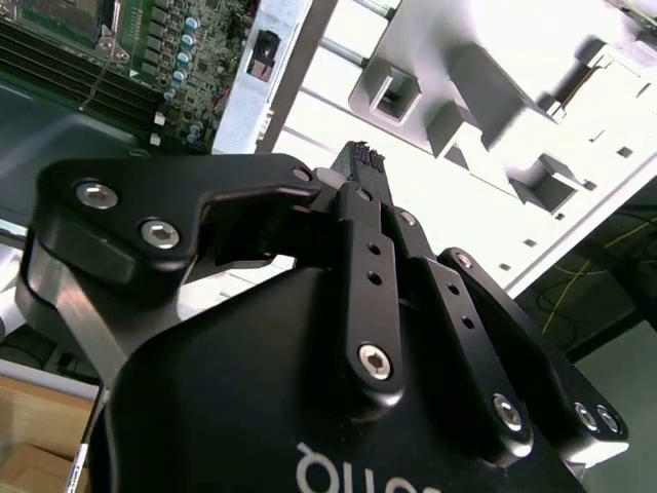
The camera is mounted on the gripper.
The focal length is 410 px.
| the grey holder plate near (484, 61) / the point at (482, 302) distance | 0.23 metres |
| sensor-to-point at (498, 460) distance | 0.07 metres |
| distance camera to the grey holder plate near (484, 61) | 0.28 metres |
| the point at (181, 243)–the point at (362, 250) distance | 0.04 metres |
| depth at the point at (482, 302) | 0.12 metres |
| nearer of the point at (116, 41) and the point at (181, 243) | the point at (181, 243) |
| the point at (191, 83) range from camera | 0.32 metres |
